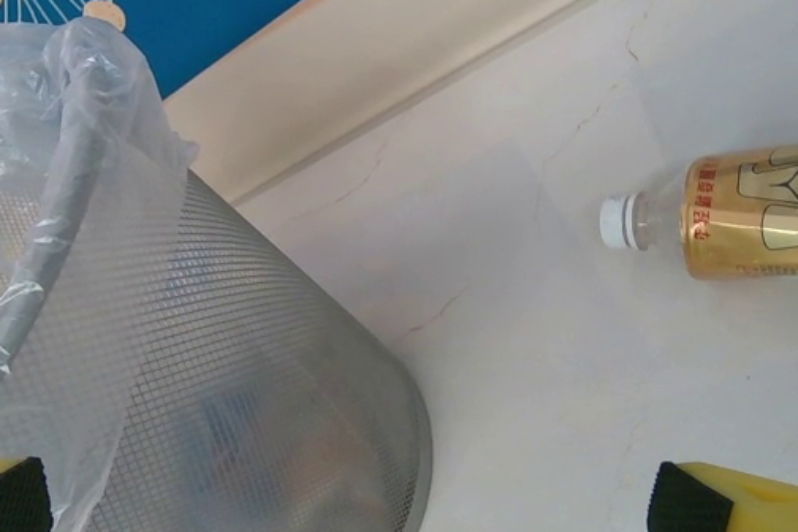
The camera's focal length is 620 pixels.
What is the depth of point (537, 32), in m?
0.524
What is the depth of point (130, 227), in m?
0.210
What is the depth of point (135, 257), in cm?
21.2
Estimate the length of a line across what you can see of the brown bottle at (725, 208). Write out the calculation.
Physical span ~ 6.0 cm
Endpoints: (724, 154), (727, 275)
Span in the image = sqrt((727 - 724)**2 + (275 - 154)**2) = 121 px
